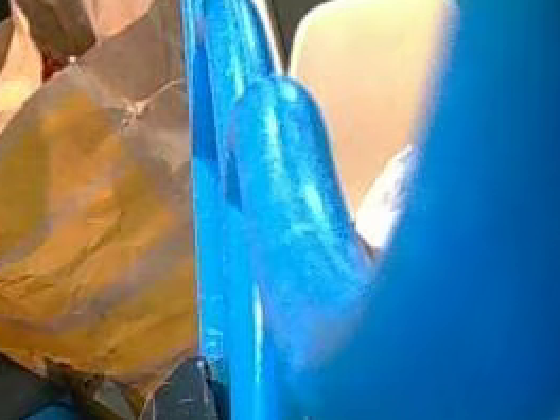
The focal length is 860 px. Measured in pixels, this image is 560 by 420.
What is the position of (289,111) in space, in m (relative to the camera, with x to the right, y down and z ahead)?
(0.001, -0.007, 0.065)

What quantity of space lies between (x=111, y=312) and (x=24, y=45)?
18.3cm

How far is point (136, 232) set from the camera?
39.0cm

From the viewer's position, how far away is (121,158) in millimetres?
388

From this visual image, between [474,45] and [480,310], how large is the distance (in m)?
0.01

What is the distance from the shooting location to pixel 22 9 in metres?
0.47

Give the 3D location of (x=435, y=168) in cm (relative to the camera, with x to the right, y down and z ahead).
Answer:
(0.6, -0.2, 3.7)

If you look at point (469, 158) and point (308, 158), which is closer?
point (469, 158)

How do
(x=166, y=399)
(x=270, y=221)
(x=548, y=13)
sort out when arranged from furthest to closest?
(x=166, y=399) → (x=270, y=221) → (x=548, y=13)

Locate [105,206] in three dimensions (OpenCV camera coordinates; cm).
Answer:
(-7.9, -0.1, 38.0)

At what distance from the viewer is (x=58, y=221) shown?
364 mm

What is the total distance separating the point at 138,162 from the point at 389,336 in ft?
1.19

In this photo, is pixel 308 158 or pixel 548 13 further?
pixel 308 158

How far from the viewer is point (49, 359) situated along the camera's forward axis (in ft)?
1.30

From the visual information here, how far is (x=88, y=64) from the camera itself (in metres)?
0.39

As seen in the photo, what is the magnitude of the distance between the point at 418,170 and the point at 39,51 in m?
0.46

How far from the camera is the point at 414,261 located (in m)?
0.04

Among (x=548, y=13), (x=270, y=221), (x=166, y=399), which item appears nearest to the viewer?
(x=548, y=13)

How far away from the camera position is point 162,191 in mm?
403

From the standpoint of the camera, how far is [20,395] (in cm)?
37.5

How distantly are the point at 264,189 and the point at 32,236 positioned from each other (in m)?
0.32
